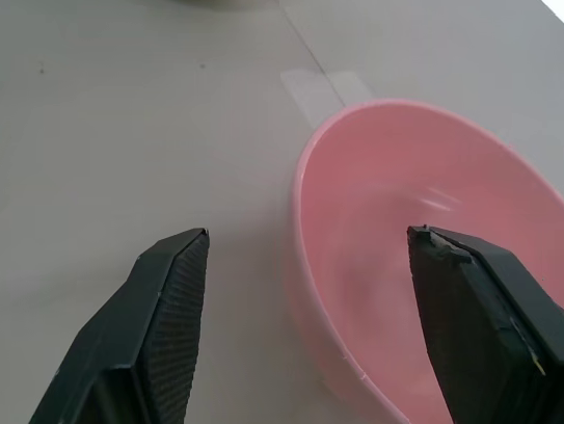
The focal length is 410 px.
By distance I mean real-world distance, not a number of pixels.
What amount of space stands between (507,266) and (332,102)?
0.645 feet

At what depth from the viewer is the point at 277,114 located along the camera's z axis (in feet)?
0.747

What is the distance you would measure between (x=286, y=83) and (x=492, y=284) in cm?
19.8

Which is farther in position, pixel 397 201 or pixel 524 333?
pixel 397 201

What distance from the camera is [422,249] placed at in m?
0.094

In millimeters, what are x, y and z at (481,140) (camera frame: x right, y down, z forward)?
(95, -34, 195)

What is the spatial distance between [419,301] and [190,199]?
0.364 feet

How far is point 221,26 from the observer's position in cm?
24.4

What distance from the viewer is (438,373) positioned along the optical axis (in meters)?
0.083

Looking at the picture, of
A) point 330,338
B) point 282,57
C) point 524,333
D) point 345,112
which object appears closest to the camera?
point 524,333

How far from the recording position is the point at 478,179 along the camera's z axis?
20.4cm

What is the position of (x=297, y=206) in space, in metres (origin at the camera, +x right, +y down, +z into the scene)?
(0.005, -0.002, 0.132)

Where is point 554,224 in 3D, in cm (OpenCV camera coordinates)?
(12.9, 0.6, 19.6)

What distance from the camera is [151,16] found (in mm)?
222

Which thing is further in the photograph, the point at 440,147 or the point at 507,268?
the point at 440,147

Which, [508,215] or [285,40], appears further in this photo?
[285,40]

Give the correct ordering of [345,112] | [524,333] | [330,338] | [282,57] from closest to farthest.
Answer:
[524,333], [330,338], [345,112], [282,57]

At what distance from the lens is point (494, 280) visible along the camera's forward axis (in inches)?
2.78

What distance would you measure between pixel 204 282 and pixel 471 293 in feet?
0.187

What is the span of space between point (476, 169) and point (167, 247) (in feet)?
0.561

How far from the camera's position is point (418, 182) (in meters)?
0.204

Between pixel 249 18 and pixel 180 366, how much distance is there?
0.242m

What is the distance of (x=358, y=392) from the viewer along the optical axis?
0.391 feet
